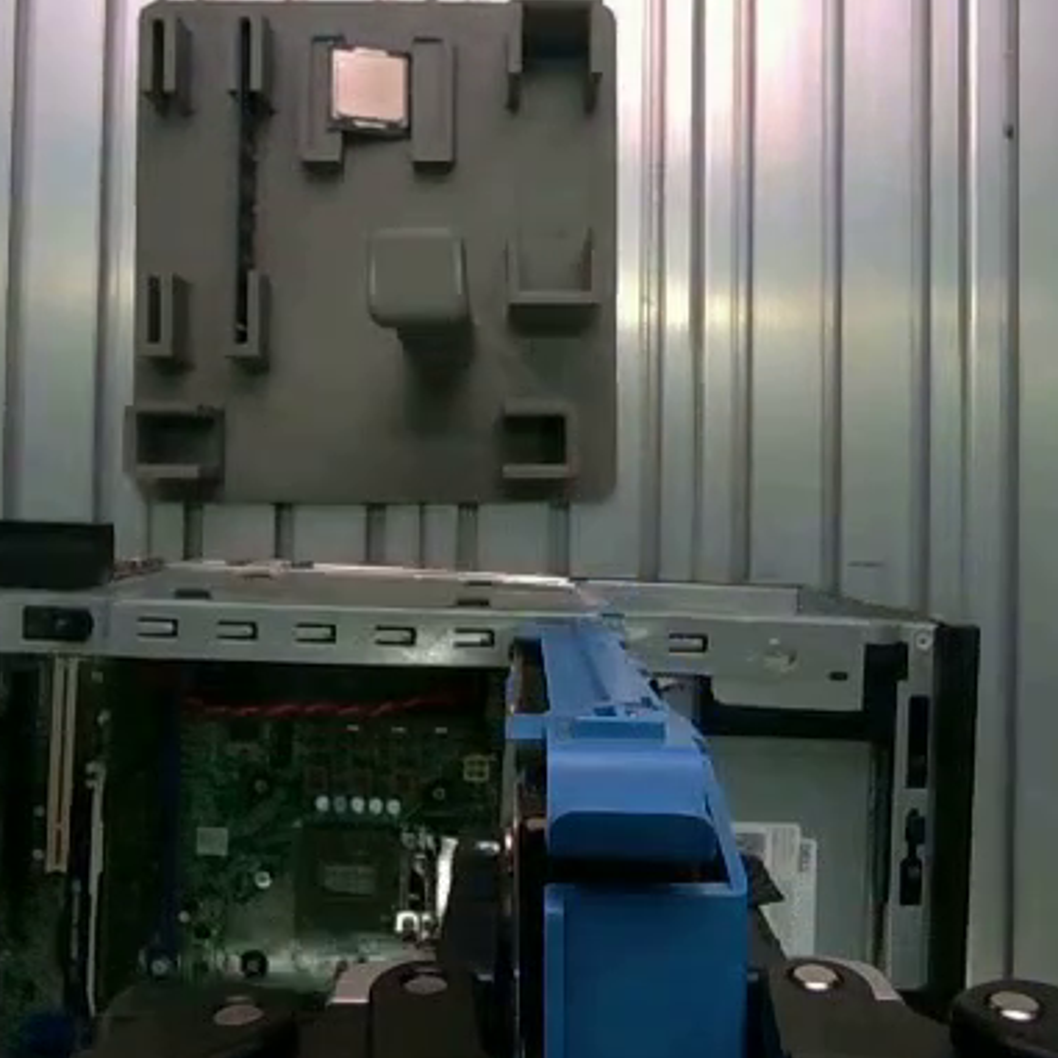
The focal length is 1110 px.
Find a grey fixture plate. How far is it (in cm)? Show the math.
Location: (290, 401)
Opposite edges: (370, 1), (370, 504)
Apparent size = 504 - 1 = 503 px
Actual size ~ 21.9 cm
Distance from the camera = focal length * actual size / apparent size = 1110 * 21.9 / 503 = 48.3 cm
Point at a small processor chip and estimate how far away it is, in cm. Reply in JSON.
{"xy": [373, 84], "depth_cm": 46.9}
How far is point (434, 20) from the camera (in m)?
0.48
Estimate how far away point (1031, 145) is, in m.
0.49
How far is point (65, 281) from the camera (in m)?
0.48
